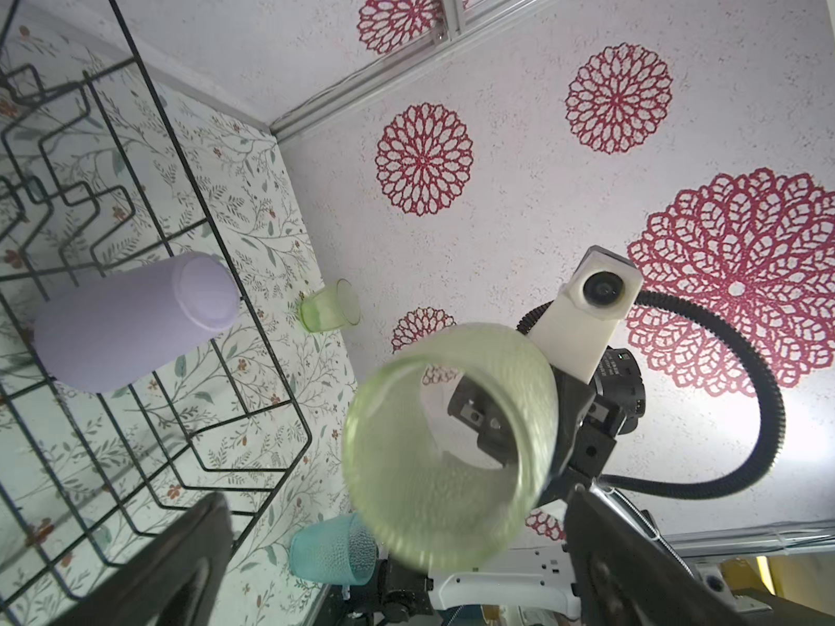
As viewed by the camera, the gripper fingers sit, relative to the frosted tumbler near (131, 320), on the right.
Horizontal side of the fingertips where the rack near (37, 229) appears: left
